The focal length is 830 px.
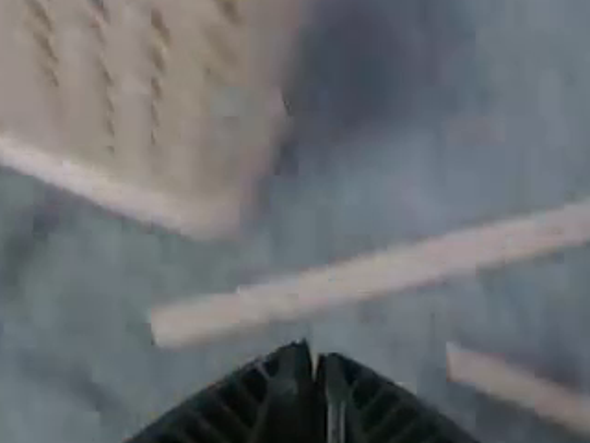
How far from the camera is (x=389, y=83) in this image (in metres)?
0.320

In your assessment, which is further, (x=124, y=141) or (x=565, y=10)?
(x=565, y=10)

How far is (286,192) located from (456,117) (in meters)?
0.075

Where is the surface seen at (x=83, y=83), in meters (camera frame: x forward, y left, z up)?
(0.248, 0.061, 0.040)

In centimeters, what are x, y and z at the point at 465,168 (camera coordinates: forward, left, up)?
(31.0, -6.5, 2.0)

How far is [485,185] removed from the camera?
0.308 meters

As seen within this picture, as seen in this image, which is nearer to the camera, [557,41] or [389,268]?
[389,268]

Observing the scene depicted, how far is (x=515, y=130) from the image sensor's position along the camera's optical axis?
0.319 m

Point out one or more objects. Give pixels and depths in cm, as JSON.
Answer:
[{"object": "loose chopstick", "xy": [395, 266], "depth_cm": 29.1}]

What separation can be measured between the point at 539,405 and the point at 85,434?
14.6 cm

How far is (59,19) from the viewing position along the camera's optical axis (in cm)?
22.2

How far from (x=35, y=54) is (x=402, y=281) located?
0.453 feet

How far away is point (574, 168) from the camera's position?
316 mm

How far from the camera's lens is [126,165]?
0.937ft

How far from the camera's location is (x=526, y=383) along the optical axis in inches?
11.05

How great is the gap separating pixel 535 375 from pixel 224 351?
0.107m

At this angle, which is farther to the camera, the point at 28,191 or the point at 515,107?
the point at 515,107

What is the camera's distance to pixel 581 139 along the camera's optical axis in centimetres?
32.2
